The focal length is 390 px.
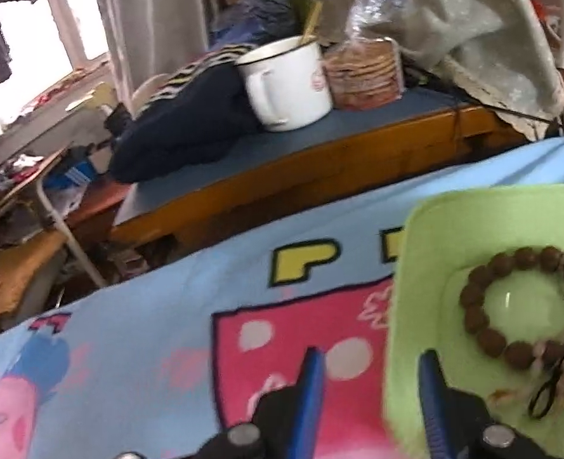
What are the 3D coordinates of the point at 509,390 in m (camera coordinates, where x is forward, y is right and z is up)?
(0.154, 0.108, -0.078)

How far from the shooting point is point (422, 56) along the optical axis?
1.188 ft

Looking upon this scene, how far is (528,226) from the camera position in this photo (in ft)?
0.676

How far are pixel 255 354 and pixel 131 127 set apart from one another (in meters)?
0.301

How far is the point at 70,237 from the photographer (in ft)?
4.570

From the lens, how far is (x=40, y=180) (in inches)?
52.05

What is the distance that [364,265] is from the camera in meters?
0.274

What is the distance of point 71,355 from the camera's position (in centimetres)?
30.7

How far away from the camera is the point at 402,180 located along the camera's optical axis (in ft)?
1.228

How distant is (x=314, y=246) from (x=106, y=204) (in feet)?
4.474

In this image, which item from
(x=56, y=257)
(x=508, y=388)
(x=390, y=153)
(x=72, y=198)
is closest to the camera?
(x=508, y=388)

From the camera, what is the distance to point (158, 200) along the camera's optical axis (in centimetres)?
39.5

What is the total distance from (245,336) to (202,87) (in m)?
0.261

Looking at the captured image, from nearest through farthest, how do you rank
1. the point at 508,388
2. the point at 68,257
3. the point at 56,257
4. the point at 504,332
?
1. the point at 508,388
2. the point at 504,332
3. the point at 56,257
4. the point at 68,257

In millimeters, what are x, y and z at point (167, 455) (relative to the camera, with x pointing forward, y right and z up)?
(201, -76, -131)

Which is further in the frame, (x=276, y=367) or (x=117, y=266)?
(x=117, y=266)

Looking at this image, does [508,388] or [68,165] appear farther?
[68,165]

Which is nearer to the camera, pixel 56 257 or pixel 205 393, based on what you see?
pixel 205 393

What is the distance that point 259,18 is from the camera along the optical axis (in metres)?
0.869

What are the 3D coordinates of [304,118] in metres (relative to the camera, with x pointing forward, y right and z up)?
(0.394, 0.020, 0.115)

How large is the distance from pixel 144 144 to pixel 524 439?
0.419 m

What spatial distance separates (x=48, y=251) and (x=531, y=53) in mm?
1498

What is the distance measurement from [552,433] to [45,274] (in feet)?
4.890
